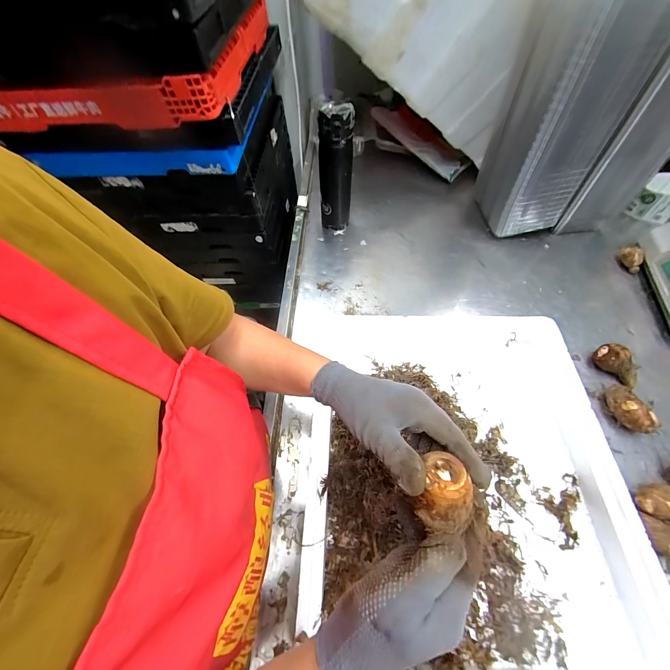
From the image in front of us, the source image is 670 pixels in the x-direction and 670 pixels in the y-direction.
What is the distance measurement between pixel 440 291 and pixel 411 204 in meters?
0.328

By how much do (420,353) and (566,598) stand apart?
32.6cm

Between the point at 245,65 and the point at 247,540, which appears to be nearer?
the point at 247,540

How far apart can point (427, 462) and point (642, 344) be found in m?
0.554

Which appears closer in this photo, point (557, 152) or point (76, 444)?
point (76, 444)

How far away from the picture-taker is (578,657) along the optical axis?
300mm

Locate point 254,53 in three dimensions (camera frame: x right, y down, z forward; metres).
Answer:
(-0.140, -0.493, 0.504)

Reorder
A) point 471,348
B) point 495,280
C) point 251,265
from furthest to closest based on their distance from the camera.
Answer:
point 251,265 → point 495,280 → point 471,348

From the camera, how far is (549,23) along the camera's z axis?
402 mm

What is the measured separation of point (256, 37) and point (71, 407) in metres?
0.672

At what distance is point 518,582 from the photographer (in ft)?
1.090

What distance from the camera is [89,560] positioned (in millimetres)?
137

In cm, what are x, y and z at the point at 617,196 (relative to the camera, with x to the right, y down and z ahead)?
(55.3, -27.1, 56.3)

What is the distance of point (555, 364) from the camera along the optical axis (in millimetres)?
436

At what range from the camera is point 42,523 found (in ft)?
0.419

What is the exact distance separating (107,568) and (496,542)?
38.9cm

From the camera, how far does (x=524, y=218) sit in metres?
0.599

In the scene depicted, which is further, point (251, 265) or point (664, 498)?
point (251, 265)

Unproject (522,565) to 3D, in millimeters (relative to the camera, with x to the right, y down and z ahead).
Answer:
(220, 270, 337)

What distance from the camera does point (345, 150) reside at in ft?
1.753

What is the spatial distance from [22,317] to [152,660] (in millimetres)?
183

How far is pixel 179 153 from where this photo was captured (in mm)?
458

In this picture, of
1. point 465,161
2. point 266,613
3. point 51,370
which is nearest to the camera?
point 51,370
